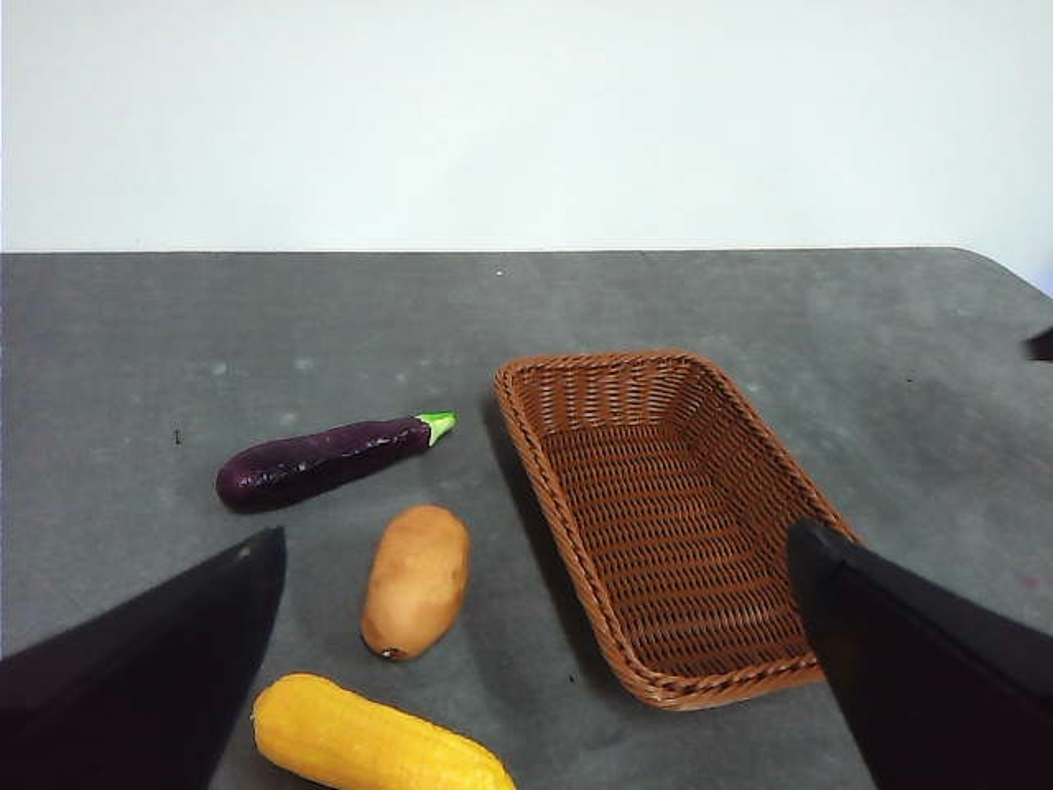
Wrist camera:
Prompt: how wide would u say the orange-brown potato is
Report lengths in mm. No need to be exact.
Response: 54 mm

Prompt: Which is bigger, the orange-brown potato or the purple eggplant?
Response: the purple eggplant

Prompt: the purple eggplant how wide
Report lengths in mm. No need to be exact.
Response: 38 mm

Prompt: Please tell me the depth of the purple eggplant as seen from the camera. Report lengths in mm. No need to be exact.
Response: 485 mm

